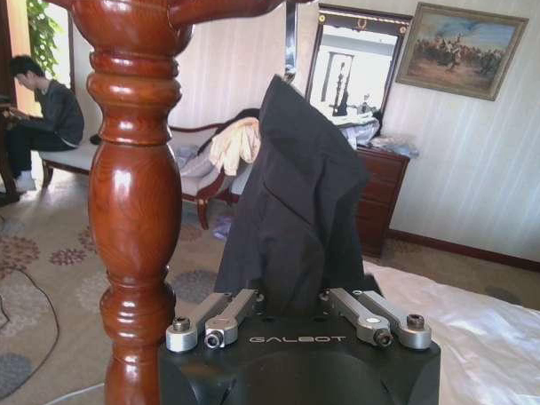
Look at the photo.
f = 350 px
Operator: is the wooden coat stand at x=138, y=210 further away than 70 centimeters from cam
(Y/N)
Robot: N.
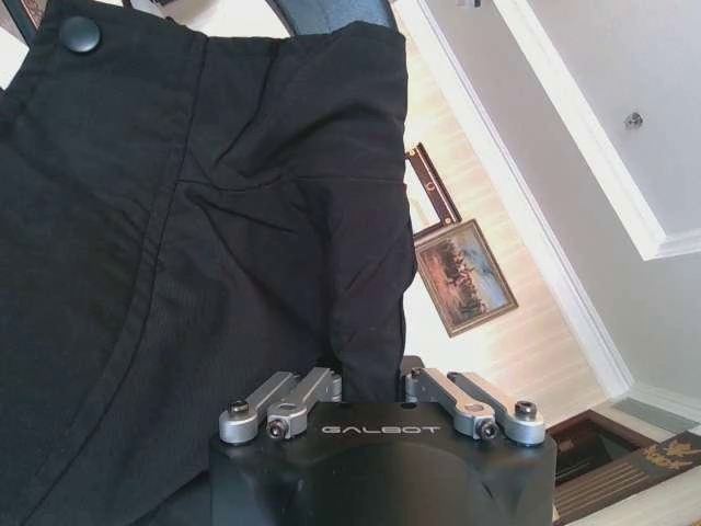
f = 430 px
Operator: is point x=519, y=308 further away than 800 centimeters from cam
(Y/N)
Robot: N.
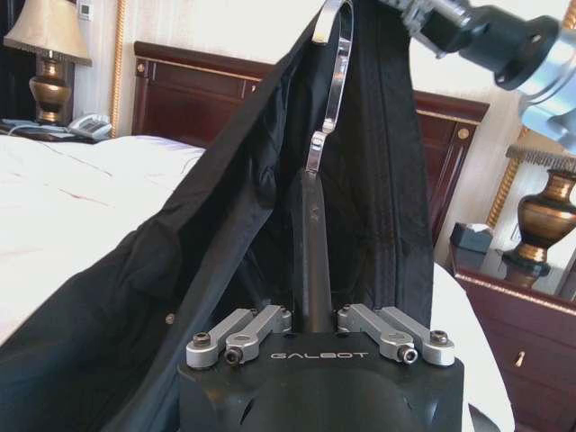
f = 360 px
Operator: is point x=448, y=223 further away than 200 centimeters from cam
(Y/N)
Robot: N.
